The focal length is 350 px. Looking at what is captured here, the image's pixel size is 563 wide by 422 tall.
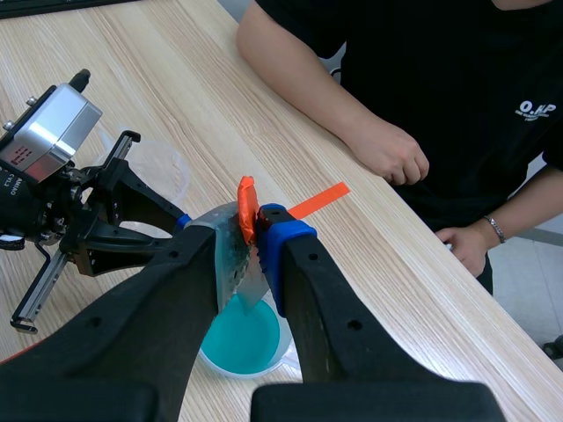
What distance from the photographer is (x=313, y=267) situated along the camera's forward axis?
0.084m

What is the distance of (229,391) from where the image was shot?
0.341 m

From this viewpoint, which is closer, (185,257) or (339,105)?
(185,257)

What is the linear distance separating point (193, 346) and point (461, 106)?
1.752 feet

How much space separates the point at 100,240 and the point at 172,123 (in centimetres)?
31.2

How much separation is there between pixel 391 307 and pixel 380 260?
6.1 centimetres

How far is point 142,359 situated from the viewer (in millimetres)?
69

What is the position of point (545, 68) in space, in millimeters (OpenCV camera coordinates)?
(337, -184, 442)

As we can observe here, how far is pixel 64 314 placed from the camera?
346 mm

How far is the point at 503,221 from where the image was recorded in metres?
0.665

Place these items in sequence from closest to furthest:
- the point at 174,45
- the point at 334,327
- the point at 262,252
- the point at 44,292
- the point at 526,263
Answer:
the point at 334,327
the point at 262,252
the point at 44,292
the point at 174,45
the point at 526,263

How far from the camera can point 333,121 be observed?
52.9 cm

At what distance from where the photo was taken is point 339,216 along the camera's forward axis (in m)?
0.473

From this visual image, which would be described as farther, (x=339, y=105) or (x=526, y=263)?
(x=526, y=263)

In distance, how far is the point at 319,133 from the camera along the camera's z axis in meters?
0.543

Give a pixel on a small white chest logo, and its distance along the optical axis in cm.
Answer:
(537, 108), 48.6 cm

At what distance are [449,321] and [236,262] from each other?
40.2cm

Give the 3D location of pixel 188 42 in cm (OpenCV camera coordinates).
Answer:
(-17.0, -28.9, 59.1)
